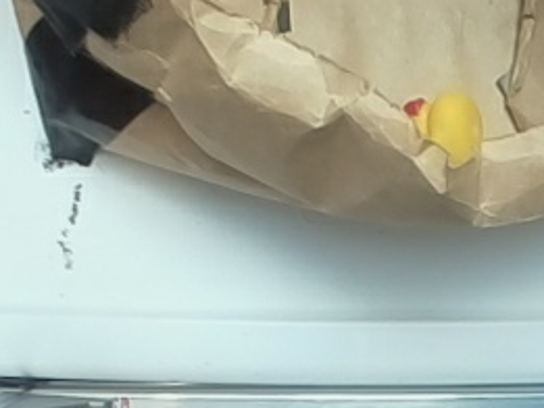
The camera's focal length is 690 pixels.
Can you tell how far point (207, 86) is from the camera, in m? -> Close to 0.180 m.
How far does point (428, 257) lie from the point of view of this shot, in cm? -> Its depth is about 28.5 cm.
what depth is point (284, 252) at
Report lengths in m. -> Close to 0.286 m.
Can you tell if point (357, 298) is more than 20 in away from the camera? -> nope
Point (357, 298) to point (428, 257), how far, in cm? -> Around 3.4 cm.
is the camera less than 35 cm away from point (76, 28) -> yep
